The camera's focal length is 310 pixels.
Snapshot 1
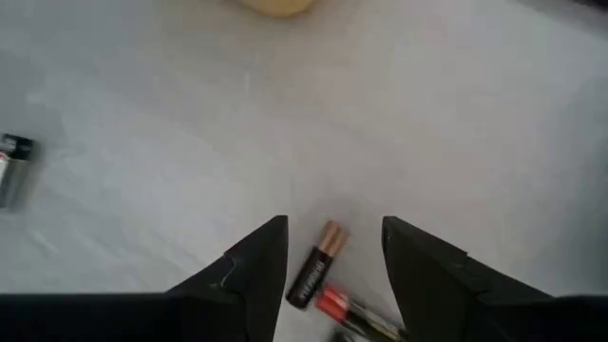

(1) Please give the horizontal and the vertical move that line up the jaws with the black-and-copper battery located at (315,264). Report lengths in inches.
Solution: left: 0.2 inches / down: 1.9 inches
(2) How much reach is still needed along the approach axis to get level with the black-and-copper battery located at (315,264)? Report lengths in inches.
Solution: approximately 1.6 inches
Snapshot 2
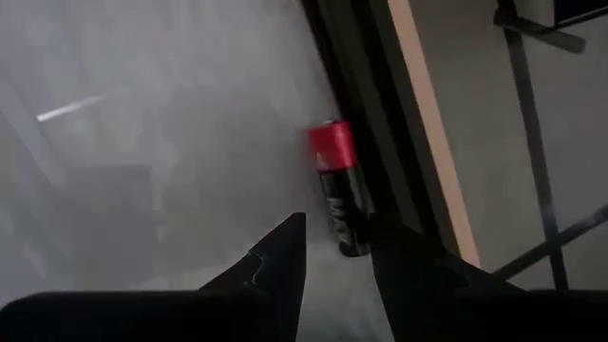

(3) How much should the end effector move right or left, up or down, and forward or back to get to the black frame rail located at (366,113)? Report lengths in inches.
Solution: right: 0.4 inches / up: 1.4 inches / forward: 0.6 inches
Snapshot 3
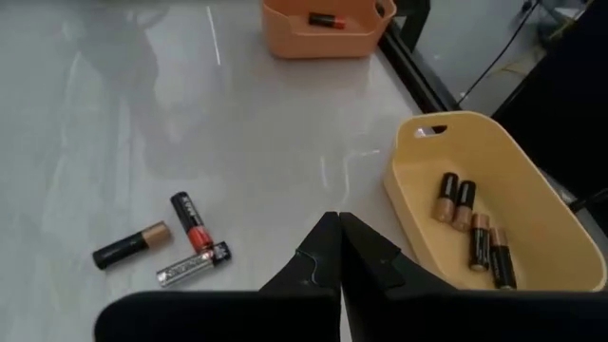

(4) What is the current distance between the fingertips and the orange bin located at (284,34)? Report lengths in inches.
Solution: approximately 11.2 inches
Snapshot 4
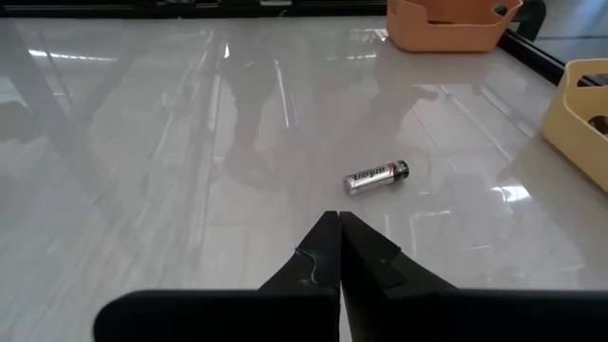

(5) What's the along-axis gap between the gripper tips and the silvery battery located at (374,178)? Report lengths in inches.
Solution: approximately 4.2 inches
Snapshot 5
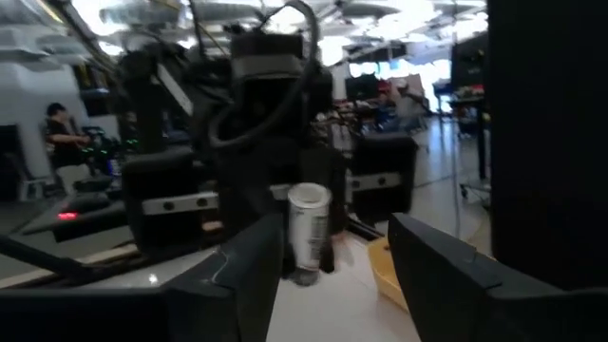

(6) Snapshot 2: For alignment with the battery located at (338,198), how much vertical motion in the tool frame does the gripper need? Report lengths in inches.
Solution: up: 0.3 inches
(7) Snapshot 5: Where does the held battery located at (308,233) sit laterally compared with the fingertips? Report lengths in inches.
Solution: left: 0.4 inches
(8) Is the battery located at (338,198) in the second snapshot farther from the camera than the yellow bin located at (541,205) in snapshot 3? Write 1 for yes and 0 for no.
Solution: 0
